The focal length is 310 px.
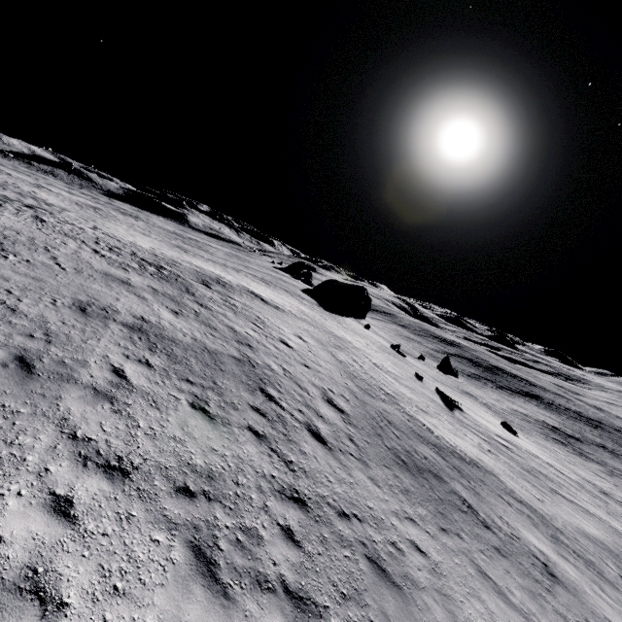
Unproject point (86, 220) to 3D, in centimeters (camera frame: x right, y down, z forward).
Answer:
(-2374, -959, 3281)

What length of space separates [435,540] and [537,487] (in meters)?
14.3

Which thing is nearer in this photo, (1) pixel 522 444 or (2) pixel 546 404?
(1) pixel 522 444

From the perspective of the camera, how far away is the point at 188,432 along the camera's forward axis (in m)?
7.63

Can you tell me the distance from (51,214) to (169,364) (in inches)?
964

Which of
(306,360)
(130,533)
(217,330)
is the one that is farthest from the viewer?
(306,360)

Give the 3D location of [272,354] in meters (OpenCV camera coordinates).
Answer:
(-1.90, 2.14, 15.41)

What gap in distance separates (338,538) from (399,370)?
26864mm

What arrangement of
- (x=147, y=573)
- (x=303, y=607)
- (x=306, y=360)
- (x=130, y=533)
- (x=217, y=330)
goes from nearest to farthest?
(x=147, y=573), (x=130, y=533), (x=303, y=607), (x=217, y=330), (x=306, y=360)

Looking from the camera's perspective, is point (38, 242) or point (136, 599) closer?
point (136, 599)

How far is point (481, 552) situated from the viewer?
385 inches

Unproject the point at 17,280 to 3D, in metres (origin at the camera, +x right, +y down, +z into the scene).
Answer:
(-9.86, -1.03, 10.47)

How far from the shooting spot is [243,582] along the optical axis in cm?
525

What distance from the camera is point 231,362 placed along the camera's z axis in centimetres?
1229

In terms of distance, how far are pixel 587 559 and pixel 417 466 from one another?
8.52 m

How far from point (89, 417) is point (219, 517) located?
337 cm

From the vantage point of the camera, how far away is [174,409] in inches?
321

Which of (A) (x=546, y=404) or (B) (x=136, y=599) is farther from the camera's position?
(A) (x=546, y=404)

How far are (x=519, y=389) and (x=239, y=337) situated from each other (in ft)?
284

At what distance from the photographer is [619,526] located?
21172 millimetres

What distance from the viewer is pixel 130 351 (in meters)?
9.56

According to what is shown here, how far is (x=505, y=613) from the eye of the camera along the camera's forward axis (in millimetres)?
7910

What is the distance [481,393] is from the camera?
199ft
